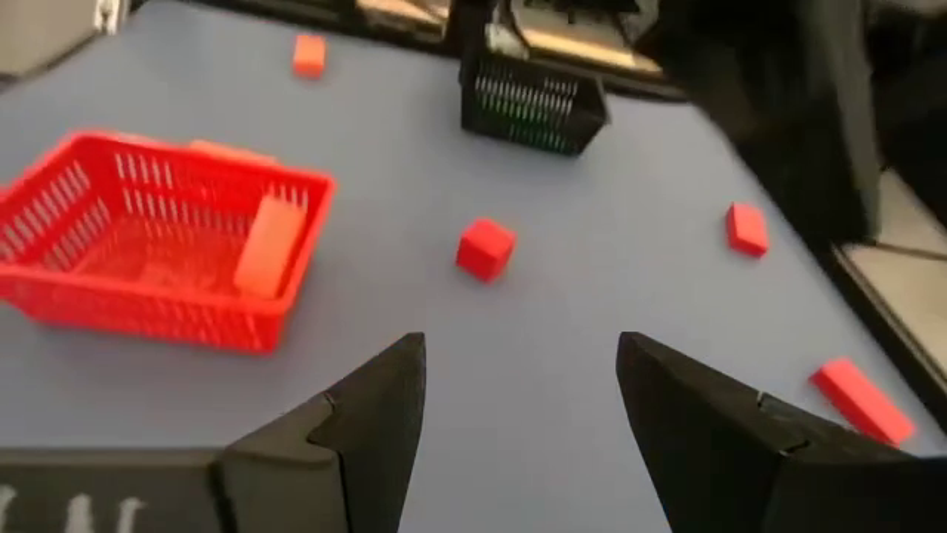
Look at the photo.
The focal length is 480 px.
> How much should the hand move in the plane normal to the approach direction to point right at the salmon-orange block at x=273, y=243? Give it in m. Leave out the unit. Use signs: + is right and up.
[-0.129, -0.028]
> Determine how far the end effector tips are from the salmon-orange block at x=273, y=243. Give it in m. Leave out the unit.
0.215
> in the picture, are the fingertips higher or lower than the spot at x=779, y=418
higher
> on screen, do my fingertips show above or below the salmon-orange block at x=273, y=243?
below
